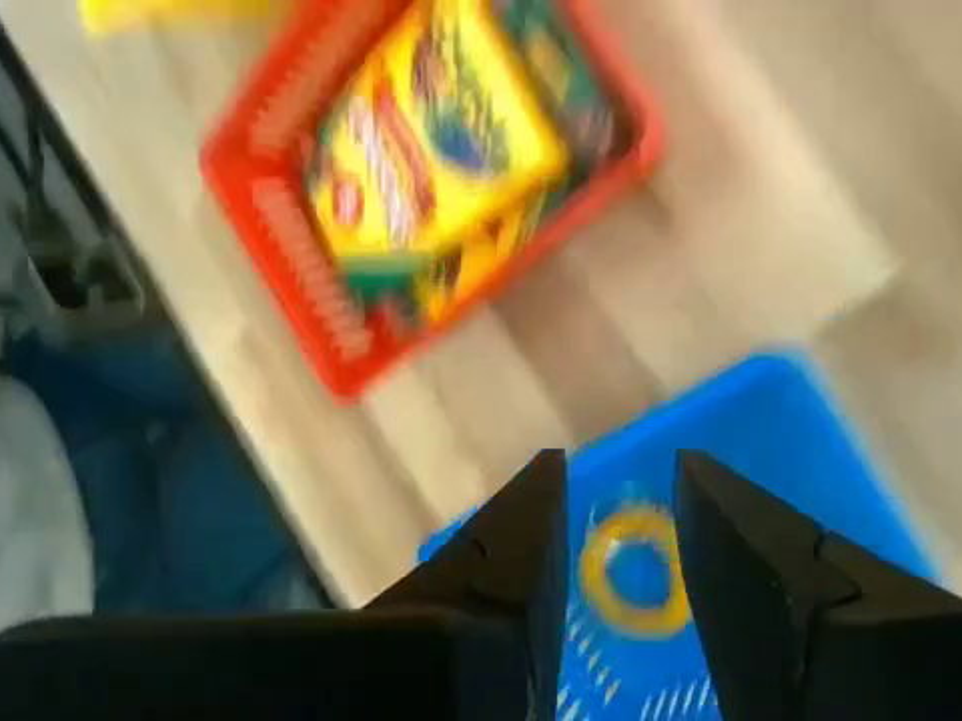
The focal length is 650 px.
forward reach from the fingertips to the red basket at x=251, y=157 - 164mm.
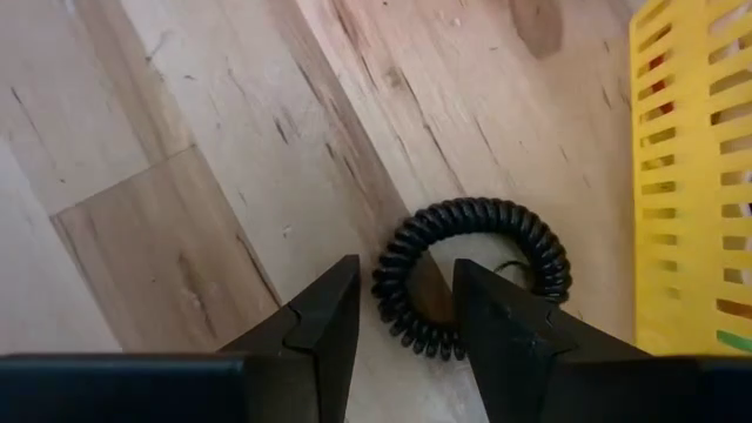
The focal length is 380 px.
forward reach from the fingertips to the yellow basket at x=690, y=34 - 6mm.
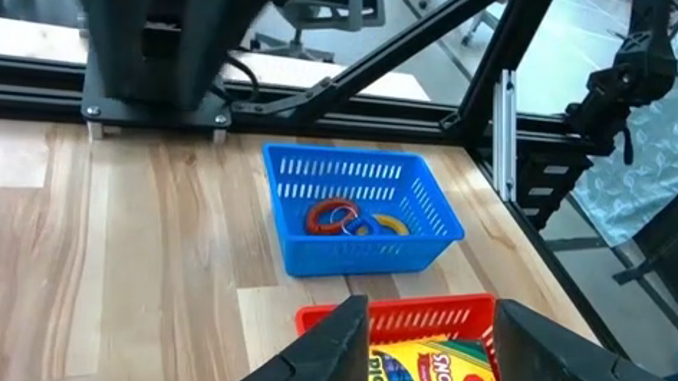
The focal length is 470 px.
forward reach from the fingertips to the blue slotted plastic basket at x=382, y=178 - 356mm.
